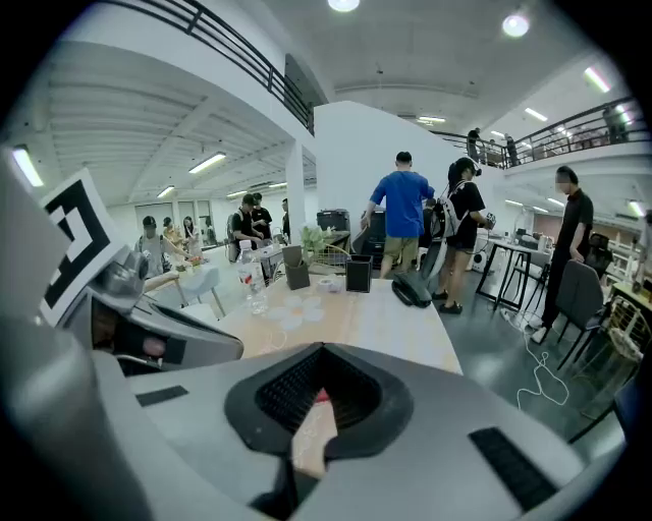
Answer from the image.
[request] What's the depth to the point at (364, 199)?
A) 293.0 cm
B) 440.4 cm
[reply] A) 293.0 cm
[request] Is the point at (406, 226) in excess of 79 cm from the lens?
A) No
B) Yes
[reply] B) Yes
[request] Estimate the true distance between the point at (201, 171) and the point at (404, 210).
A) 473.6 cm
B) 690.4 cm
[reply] A) 473.6 cm
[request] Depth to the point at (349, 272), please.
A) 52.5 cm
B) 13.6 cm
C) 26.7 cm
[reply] A) 52.5 cm
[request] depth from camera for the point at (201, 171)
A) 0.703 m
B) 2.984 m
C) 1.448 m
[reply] B) 2.984 m
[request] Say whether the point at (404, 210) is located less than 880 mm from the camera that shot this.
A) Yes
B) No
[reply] B) No
